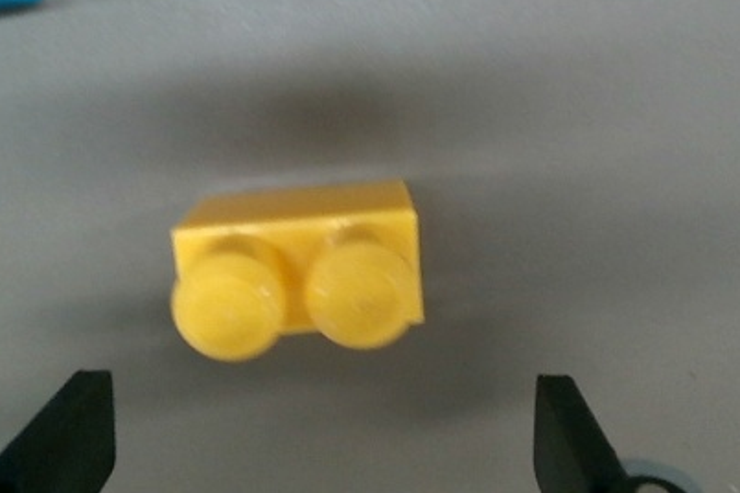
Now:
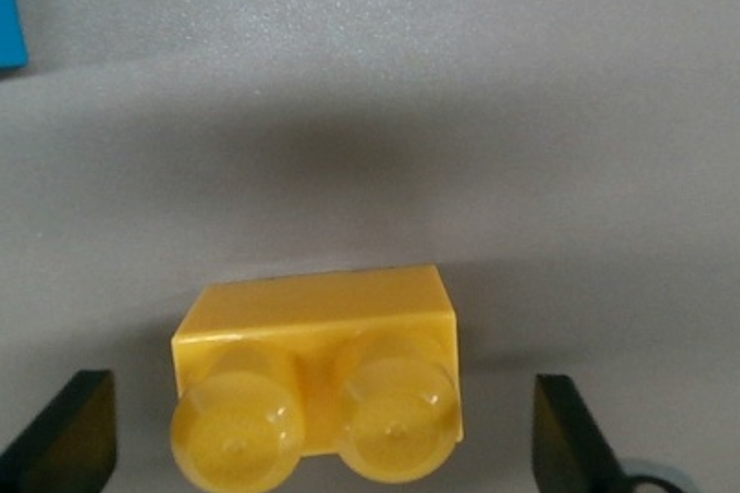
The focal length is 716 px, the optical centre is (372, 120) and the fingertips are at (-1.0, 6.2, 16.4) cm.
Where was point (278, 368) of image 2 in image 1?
[264, 255]
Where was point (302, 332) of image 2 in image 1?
[286, 229]
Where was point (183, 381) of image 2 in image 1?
[181, 264]
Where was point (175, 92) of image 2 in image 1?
[173, 26]
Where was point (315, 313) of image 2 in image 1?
[297, 215]
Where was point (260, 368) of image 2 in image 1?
[248, 254]
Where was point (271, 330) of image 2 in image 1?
[259, 227]
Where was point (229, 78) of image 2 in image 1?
[221, 13]
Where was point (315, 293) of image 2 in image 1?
[298, 202]
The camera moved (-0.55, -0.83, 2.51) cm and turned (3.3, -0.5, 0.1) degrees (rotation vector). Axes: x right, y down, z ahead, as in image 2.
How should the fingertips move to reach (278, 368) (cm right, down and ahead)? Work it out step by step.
Same point in image 1: (264, 255)
Lens distortion: small
Without the rotation = (264, 255) rotated by (-3.3, 0.5, -0.1) degrees = (269, 298)
Shift in y = 298 - 368 = -70 px
Pixels from centre = 298 - 120 = 178 px
Depth = (focal length × move down - pixels from centre × move ahead) / shift = (716 × (-0.83) - 178 × 2.51) / (-70) = (-594.28 - 446.78) / (-70) = -1041.06 / (-70) = 14.9 cm
Right of the camera = (x - centre x) × depth / focal length = (278 - 372) × 14.9 / 716 = -2.0 cm
Down from the camera = (y - centre y) × depth / focal length = (368 - 120) × 14.9 / 716 = 5.2 cm
From the fingertips = (right, down, depth) - fingertips = (-2.0, 5.2, 14.9) - (-1.0, 6.2, 16.4) = (-1.0, -1.0, -1.5) cm
If I closed now, would that point be between the fingertips? maybe
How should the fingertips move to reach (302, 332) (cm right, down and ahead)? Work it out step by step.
Same point in image 1: (286, 229)
Lens distortion: small
Without the rotation = (286, 229) rotated by (-3.3, 0.5, -0.1) degrees = (292, 272)
Shift in y = 272 - 332 = -60 px
Pixels from centre = 272 - 120 = 152 px
Depth = (focal length × move down - pixels from centre × move ahead) / shift = (716 × (-0.83) - 152 × 2.51) / (-60) = (-594.28 - 381.52) / (-60) = -975.8 / (-60) = 16.3 cm
Right of the camera = (x - centre x) × depth / focal length = (302 - 372) × 16.3 / 716 = -1.6 cm
Down from the camera = (y - centre y) × depth / focal length = (332 - 120) × 16.3 / 716 = 4.8 cm
From the fingertips = (right, down, depth) - fingertips = (-1.6, 4.8, 16.3) - (-1.0, 6.2, 16.4) = (-0.6, -1.4, -0.1) cm
If I closed now, would that point be between the fingertips? maybe
